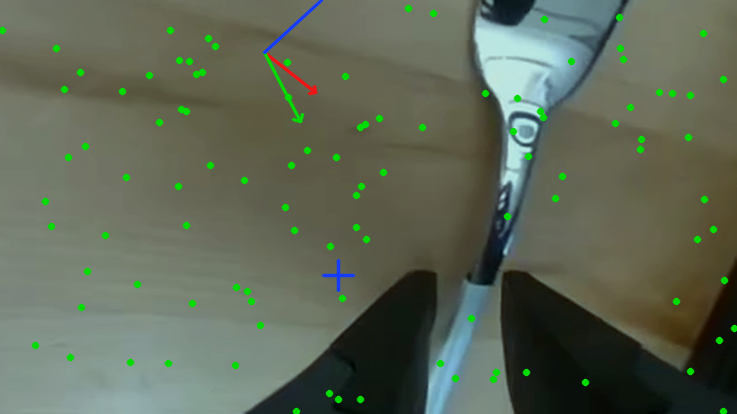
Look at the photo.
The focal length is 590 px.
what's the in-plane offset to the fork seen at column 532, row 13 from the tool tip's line Right: 9 mm, up: 50 mm
